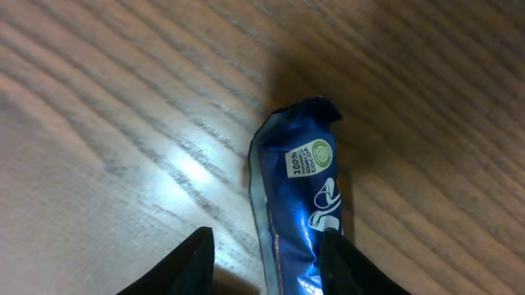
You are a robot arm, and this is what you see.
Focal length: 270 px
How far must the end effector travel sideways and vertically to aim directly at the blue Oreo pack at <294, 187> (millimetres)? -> Right: 11 mm, then up: 20 mm.
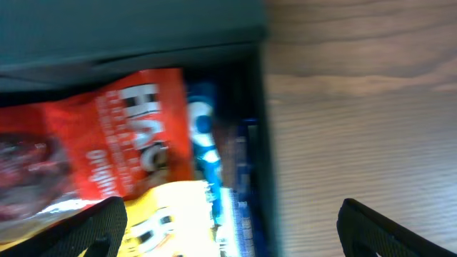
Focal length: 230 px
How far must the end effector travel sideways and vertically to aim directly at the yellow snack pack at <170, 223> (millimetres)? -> Left: 32 mm, then down: 31 mm.
